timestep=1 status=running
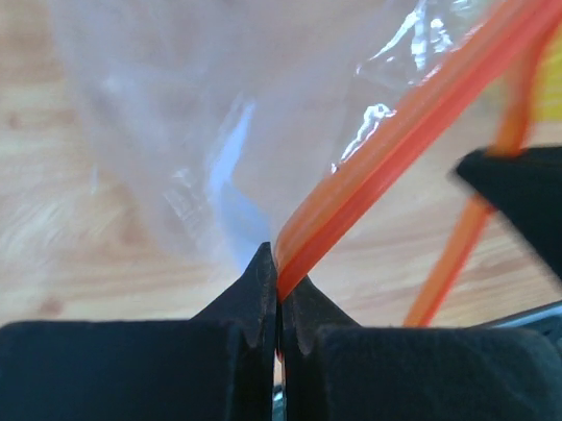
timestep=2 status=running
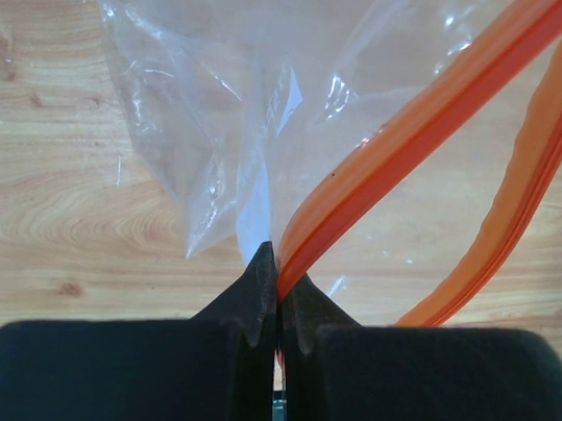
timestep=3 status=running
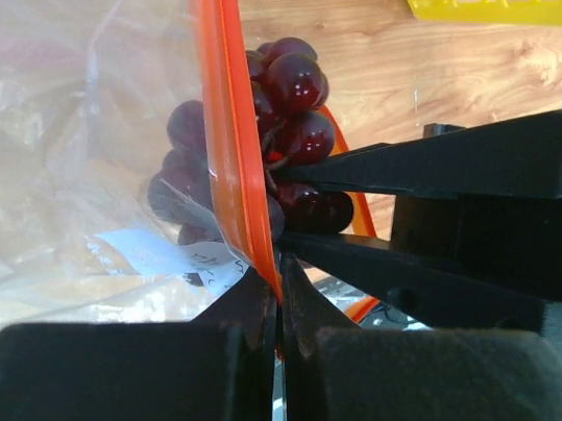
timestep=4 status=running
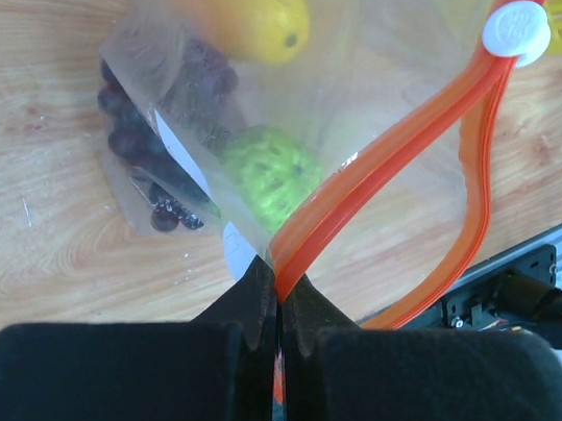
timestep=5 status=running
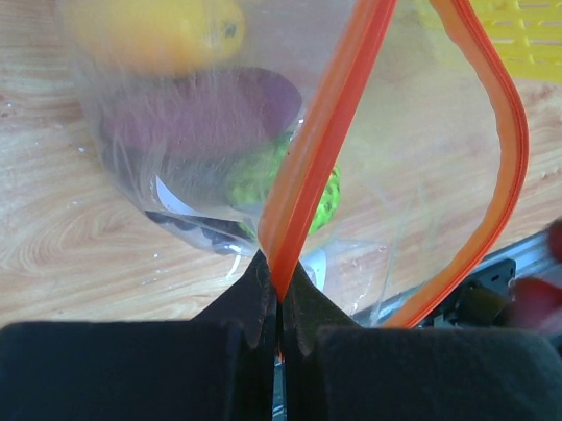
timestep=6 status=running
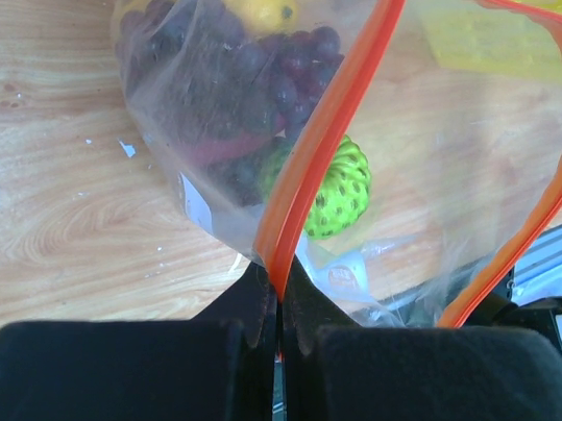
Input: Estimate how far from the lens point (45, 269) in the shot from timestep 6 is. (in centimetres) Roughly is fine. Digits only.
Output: 30
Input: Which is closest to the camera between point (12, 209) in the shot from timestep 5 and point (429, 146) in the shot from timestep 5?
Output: point (12, 209) in the shot from timestep 5
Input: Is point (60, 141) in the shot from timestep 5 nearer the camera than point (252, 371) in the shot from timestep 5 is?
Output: No
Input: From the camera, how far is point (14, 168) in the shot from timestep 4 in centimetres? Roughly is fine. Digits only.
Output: 28
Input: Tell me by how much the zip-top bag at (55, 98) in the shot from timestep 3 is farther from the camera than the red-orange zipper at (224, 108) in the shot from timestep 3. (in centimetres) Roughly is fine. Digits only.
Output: 15
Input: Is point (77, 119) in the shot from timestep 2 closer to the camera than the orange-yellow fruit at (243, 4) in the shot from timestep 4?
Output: Yes
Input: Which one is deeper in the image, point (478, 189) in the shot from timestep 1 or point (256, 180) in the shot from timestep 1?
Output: point (256, 180) in the shot from timestep 1
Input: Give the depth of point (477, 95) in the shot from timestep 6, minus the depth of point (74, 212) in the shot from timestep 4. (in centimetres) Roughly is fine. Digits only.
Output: 16
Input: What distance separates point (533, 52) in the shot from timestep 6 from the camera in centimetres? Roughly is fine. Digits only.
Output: 33
